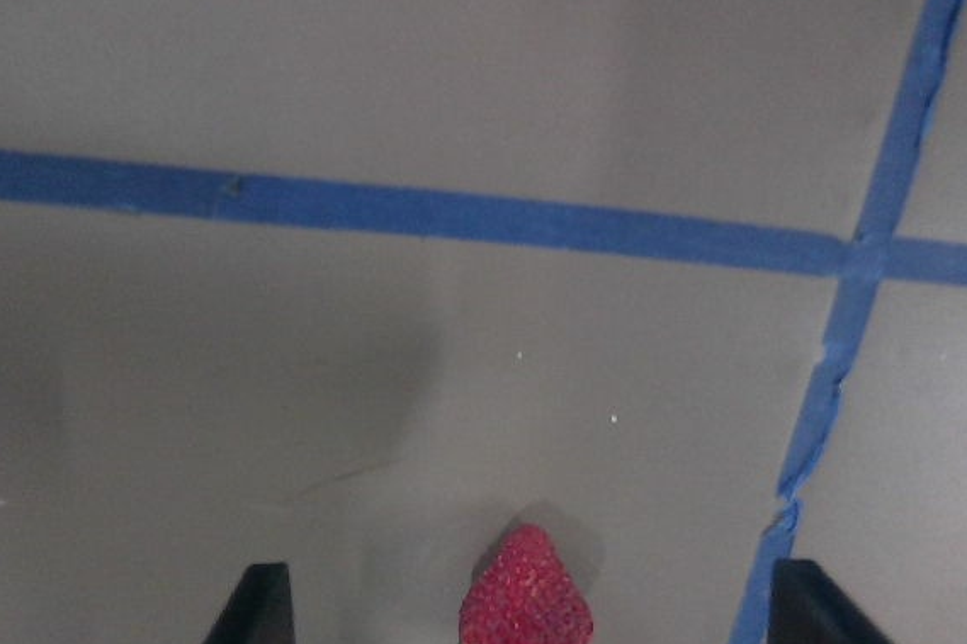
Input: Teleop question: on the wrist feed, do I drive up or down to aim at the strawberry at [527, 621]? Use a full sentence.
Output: In this camera frame, the fingers aim at the strawberry at [527, 621] once they move down.
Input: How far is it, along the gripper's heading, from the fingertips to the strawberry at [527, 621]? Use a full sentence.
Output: For the fingertips to be even with the strawberry at [527, 621], the arm must advance 0.016 m.
